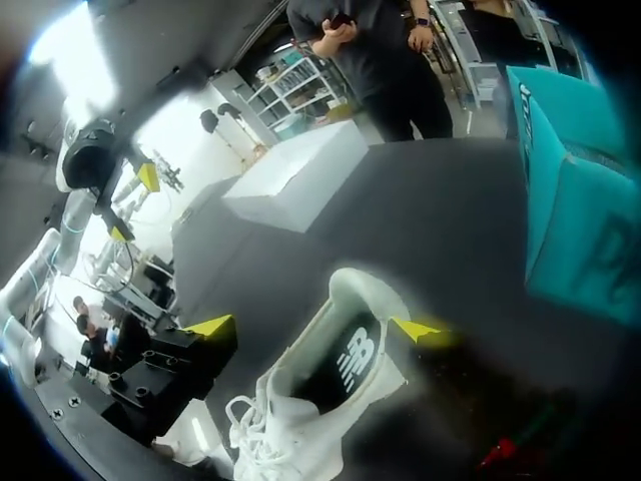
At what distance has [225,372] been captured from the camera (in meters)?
0.295

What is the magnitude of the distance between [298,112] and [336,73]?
1.219 meters

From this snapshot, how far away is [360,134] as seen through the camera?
0.469 meters

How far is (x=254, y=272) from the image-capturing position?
43.6 cm

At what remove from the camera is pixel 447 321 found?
176 mm

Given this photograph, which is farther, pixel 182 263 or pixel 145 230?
pixel 145 230

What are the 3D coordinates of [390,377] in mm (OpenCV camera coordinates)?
(52, 91, 116)

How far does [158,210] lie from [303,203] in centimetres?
437.6

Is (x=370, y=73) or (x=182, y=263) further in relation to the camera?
(x=182, y=263)

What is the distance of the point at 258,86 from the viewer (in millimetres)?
3892

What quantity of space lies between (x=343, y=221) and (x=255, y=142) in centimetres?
490.5

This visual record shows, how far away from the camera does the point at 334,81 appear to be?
264.1cm

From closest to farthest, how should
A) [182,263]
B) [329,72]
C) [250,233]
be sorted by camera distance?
[250,233]
[182,263]
[329,72]

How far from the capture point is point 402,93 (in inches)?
24.13

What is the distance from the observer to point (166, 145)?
3245 millimetres

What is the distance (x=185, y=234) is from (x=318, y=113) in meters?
3.332

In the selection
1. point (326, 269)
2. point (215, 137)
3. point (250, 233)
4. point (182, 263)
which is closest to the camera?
point (326, 269)

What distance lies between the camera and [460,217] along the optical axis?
0.236 m

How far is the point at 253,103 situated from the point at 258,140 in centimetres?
98.1

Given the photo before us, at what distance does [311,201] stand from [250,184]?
20.1 cm

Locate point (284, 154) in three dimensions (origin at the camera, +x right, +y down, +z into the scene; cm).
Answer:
(-7.8, -23.9, 53.7)

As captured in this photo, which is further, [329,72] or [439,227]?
[329,72]

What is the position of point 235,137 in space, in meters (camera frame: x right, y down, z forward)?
(-1.760, -2.371, 4.133)
